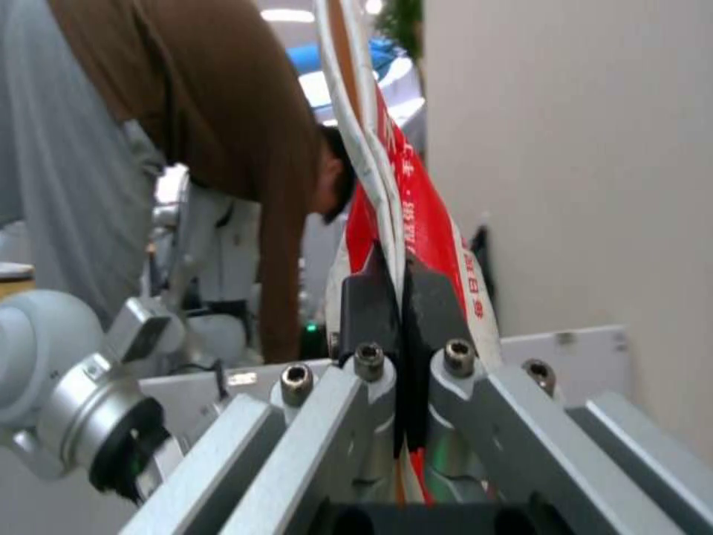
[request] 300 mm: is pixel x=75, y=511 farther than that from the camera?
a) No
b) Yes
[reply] b) Yes
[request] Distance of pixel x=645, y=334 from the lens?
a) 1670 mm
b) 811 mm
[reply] b) 811 mm
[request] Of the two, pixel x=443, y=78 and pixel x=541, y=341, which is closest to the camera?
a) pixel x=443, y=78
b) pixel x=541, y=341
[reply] b) pixel x=541, y=341
